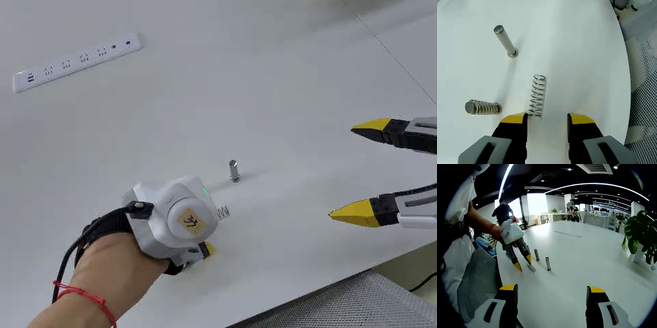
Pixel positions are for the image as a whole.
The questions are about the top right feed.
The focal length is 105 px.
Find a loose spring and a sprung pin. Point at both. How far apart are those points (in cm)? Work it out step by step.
Loose spring: at (537, 95), depth ≈ 13.1 cm
Sprung pin: at (483, 108), depth ≈ 8.4 cm
Gap in the image plane ≈ 5.0 cm
Depth gap = 13.1 - 8.4 = 4.7 cm
Straight-line distance = sqrt(gap in the image plane^2 + depth gap^2) = sqrt(5.0^2 + 4.7^2) = 6.9 cm
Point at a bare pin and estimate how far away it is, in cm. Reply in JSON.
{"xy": [505, 40], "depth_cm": 11.6}
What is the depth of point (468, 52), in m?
0.157
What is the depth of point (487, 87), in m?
0.135
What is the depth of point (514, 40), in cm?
16.1
